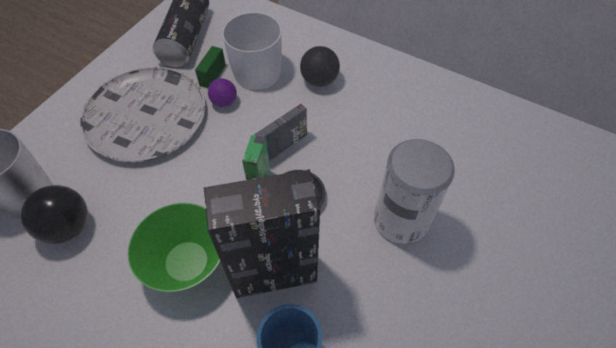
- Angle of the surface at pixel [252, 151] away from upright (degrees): 90
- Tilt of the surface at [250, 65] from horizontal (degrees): 88
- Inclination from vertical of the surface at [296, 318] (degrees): 1
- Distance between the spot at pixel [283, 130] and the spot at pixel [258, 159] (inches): 2.9
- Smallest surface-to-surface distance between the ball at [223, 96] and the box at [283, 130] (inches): 3.5
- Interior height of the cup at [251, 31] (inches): 2.8
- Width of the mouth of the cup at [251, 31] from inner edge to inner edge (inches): 3.0
